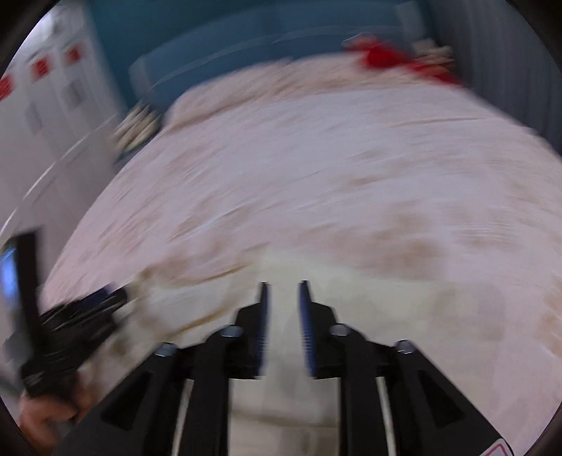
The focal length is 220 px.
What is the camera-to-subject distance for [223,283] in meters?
0.23

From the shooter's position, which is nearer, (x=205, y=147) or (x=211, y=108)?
(x=205, y=147)

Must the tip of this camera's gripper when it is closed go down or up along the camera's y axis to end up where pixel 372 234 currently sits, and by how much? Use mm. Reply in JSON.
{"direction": "up", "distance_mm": 39}

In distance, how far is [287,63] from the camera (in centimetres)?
95.3

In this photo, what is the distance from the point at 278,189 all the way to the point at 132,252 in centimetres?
27.8

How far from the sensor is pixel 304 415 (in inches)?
4.94

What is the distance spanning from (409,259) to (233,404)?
0.22 meters

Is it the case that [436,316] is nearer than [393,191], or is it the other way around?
[436,316]

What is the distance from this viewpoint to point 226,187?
1.223 ft

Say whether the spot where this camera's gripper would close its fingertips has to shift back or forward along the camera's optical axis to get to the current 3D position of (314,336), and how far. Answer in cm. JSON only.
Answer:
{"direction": "back", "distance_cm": 5.0}

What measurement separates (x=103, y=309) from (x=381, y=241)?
28.4cm

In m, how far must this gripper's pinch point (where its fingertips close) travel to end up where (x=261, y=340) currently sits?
0.05

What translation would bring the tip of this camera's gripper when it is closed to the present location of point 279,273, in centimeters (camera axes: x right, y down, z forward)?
(-0.4, 0.2, 9.6)

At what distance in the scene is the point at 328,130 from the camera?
45.0 centimetres

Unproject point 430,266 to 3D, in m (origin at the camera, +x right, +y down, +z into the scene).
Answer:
(0.150, 0.030, 0.183)

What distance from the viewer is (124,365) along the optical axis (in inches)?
6.82

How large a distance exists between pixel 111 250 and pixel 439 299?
53.2cm

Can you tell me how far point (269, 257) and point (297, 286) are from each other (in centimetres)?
5.1

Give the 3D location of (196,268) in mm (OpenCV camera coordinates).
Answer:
(-108, 41, 260)

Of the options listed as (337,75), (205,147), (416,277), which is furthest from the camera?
(337,75)

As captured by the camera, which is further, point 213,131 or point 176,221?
point 213,131

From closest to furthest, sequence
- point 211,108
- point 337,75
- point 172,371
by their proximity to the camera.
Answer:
point 172,371 → point 337,75 → point 211,108

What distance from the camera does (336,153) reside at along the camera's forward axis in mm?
368

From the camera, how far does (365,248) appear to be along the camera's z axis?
218mm

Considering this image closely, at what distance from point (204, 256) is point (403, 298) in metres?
0.23

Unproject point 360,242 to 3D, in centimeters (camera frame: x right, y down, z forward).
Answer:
(8.5, 0.7, 22.6)

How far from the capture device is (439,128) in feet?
1.26
